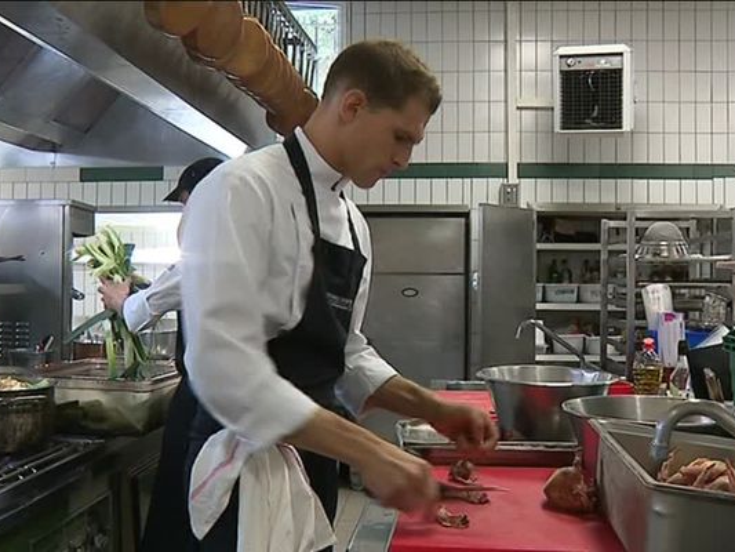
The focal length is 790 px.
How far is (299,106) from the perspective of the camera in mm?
3273

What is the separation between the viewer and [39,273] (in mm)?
3842

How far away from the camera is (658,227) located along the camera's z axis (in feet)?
12.5

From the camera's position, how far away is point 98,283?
248 cm

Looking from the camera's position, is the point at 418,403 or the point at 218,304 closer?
the point at 218,304

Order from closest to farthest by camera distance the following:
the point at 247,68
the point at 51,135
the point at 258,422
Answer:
the point at 258,422 < the point at 247,68 < the point at 51,135

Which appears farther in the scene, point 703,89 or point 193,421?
point 703,89

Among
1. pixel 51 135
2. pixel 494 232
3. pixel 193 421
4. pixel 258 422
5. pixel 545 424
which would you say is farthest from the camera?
pixel 494 232

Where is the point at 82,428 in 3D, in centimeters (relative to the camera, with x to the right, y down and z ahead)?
(-83, 44, 228)

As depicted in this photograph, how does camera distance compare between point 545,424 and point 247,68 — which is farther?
point 247,68

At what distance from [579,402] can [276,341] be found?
2.86ft

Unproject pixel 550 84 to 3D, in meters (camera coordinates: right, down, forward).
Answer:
(1.33, -1.38, 5.78)

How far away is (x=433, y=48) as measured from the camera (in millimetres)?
5826

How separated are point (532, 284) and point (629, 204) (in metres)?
1.09

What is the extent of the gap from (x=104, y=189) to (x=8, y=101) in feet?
9.18

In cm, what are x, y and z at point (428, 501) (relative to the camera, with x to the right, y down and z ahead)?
(8, 32, 111)

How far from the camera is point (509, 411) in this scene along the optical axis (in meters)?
2.12

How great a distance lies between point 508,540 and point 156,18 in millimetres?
1199

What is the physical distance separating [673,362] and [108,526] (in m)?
2.17

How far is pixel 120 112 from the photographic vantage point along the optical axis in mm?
3448

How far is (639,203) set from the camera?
574 cm

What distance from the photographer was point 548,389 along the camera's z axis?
2.05 m

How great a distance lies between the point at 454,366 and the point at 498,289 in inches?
30.4
